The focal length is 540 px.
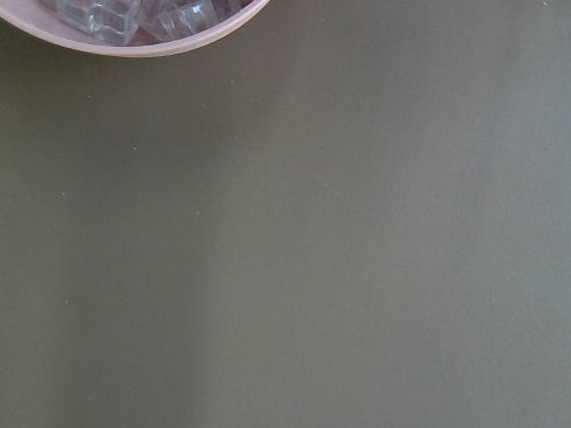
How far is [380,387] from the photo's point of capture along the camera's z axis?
1.178 feet

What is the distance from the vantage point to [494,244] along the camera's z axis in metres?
0.36

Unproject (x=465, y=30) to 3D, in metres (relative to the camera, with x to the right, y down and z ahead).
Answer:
(0.118, -0.120, 0.349)

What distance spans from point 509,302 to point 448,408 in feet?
0.27

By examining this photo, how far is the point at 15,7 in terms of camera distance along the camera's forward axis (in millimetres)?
276

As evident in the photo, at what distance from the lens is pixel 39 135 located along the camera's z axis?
0.35m

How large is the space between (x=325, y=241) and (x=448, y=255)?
0.08 m

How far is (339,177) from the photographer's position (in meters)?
0.35

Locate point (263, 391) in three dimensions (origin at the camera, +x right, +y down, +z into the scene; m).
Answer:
(-0.014, 0.116, 0.358)

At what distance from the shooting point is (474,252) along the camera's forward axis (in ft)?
1.17

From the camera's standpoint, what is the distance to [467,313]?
358 millimetres

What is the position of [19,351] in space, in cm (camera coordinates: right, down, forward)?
(-17.0, 8.8, 35.4)

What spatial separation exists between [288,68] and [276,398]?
0.21m

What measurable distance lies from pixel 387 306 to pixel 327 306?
0.04 meters

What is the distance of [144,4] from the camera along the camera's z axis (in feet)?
0.98

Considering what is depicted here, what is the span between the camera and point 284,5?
13.63 inches

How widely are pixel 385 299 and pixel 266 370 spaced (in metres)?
0.09

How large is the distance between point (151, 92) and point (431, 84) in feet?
0.60
